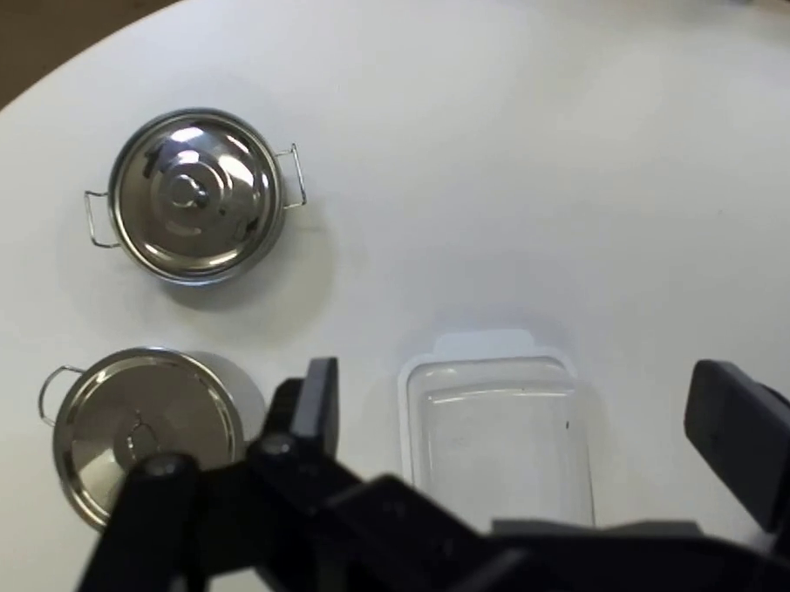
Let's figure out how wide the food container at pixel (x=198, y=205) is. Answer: Looks like 105 millimeters.
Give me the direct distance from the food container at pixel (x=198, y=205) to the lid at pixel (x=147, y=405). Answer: I get 119 millimeters.
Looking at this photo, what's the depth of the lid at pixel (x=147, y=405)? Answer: 327 millimeters.
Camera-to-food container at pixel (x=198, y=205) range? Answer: Roughly 371 millimeters.
